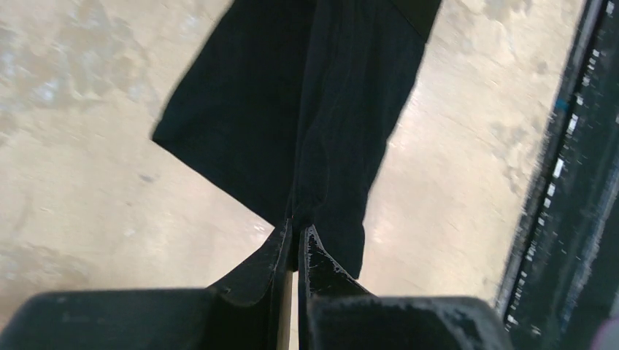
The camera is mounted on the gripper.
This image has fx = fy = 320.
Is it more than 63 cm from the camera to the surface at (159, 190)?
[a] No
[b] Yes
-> [a]
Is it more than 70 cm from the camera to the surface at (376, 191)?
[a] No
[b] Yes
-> [a]
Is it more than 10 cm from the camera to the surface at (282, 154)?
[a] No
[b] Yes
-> [b]
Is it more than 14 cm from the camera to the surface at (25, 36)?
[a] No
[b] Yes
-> [b]
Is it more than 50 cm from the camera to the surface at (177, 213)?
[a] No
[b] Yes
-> [a]
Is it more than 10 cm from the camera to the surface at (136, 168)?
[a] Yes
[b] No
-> [a]
